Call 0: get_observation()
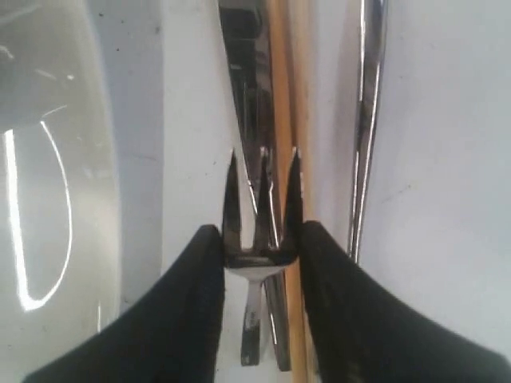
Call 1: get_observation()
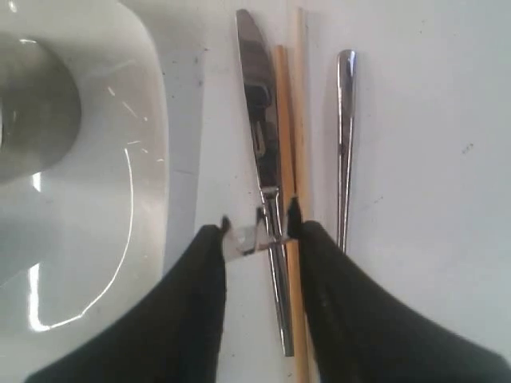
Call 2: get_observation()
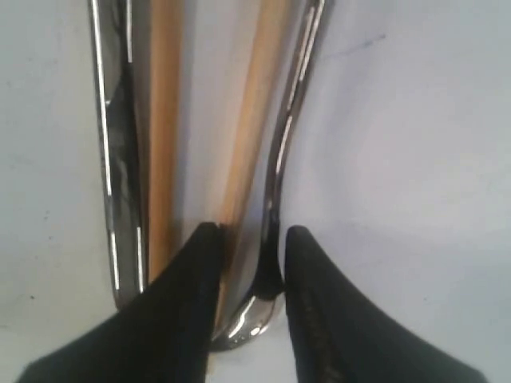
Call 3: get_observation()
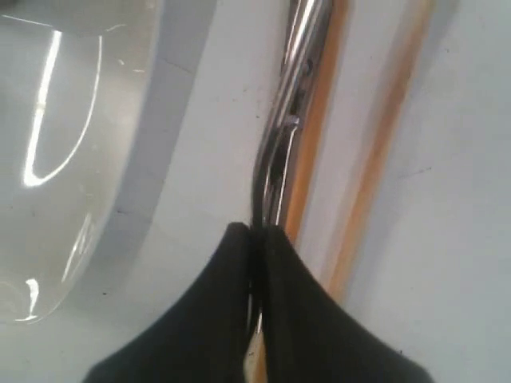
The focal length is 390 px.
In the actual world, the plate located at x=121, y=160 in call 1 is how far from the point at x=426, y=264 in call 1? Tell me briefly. Roughly 7.6 in in a straight line.
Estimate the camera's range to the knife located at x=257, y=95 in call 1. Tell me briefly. 8.9 in or so.
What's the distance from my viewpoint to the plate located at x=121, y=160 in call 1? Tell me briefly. Roughly 9.2 in.
